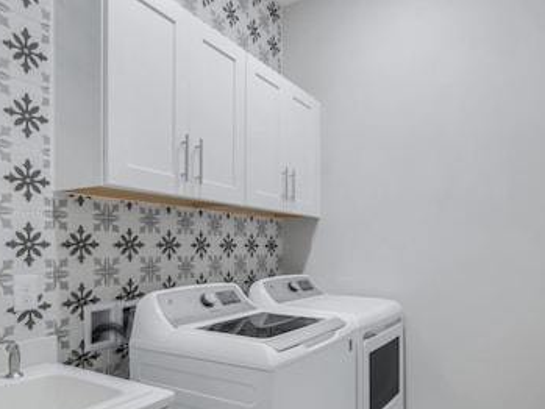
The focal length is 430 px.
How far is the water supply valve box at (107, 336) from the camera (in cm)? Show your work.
Endpoints: (101, 303), (101, 349)
Actual span ≈ 17.6 cm
Apparent span = 349 - 303 = 46 px
Depth = focal length * actual span / apparent span = 430 * 17.6 / 46 = 164.5 cm
